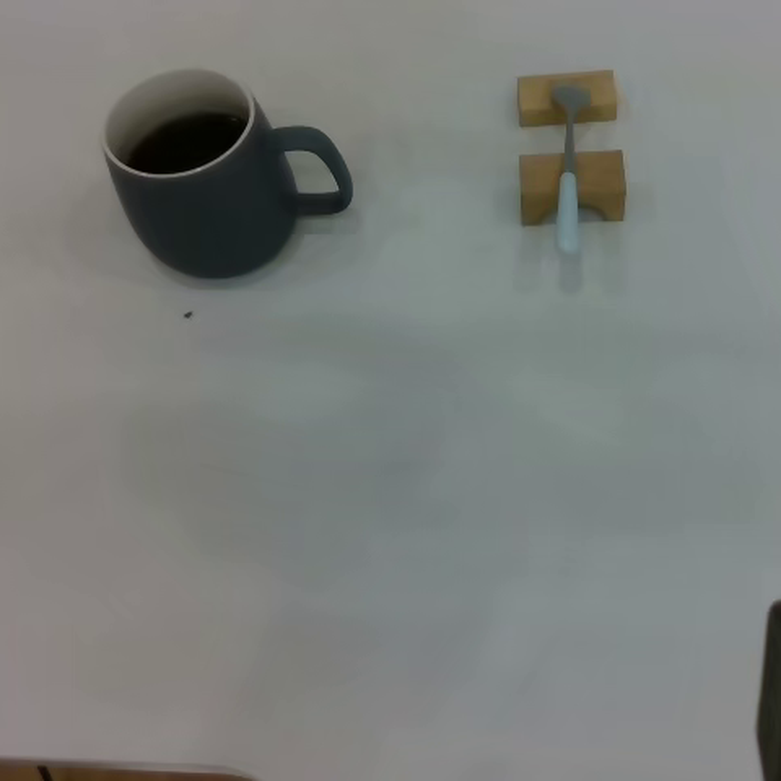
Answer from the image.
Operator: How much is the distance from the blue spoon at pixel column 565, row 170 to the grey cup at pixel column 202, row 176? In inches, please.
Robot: 7.8 in
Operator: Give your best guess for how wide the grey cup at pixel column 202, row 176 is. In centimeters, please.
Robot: 9.5 cm
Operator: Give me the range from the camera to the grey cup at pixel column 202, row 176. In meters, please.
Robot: 0.506 m
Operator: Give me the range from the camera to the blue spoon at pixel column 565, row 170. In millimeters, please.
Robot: 569 mm
